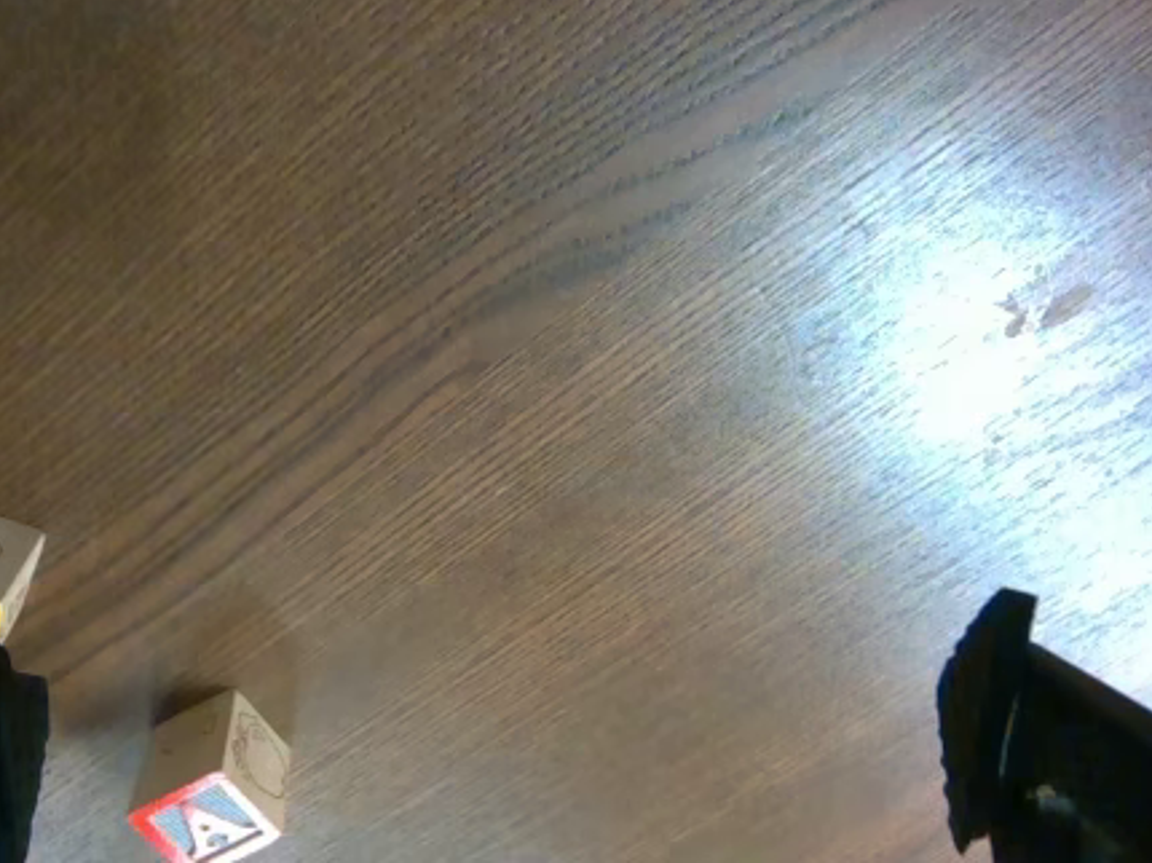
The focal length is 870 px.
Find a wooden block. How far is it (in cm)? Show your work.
Pixel: (207, 794)
Endpoints: (142, 770), (283, 785)
Size in pixels = sqrt((283 - 142)^2 + (785 - 770)^2) = 142 px
Real size: about 3.8 cm
Distance = focal length * real size / size in pixels = 870 * 3.8 / 142 = 23.3 cm
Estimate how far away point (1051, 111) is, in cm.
20.7
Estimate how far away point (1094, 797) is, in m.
0.071
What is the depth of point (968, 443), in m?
0.241
